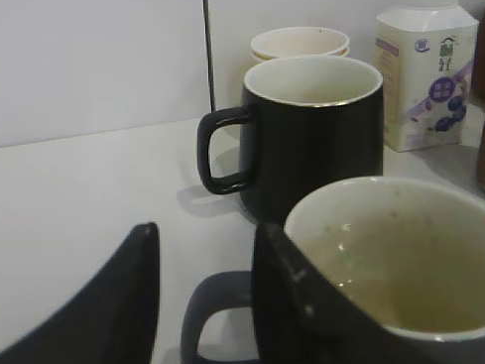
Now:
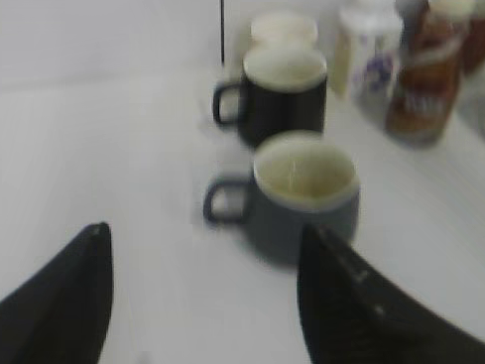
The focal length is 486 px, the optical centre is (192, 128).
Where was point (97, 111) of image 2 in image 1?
[25, 185]
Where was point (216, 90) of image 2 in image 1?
[201, 129]
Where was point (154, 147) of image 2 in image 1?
[105, 232]
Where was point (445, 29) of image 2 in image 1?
out of view
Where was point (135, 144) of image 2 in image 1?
[75, 230]
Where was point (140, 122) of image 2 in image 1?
[88, 196]
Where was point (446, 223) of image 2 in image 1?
out of view
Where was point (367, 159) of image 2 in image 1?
hidden
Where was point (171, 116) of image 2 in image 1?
[136, 185]
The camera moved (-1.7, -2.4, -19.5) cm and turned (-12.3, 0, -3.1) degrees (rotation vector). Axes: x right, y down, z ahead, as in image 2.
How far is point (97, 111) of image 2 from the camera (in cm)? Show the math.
In image 1: (25, 185)
Lens distortion: small
With the camera's turn undone = (25, 185) rotated by (12.3, 0, 3.1) degrees = (25, 71)
Disparity in x = 25 - 97 = -72 px
Pixels from centre = 25 - 192 = -167 px
Depth = (focal length * move right - pixels from centre * move ahead) / disparity = (486 * (-1.7) - (-167) * (-19.5)) / (-72) = (-826.2 - 3256.5) / (-72) = -4082.7 / (-72) = 56.7 cm
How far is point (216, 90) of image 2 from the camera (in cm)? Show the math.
In image 1: (201, 129)
Lens distortion: small
With the camera's turn undone = (201, 129) rotated by (12.3, 0, 3.1) degrees = (204, 24)
Disparity in y = 24 - 90 = -66 px
Pixels from centre = 24 - 128 = -104 px
Depth = (focal length * move down - pixels from centre * move ahead) / disparity = (486 * (-2.4) - (-104) * (-19.5)) / (-66) = (-1166.4 - 2028) / (-66) = -3194.4 / (-66) = 48.4 cm
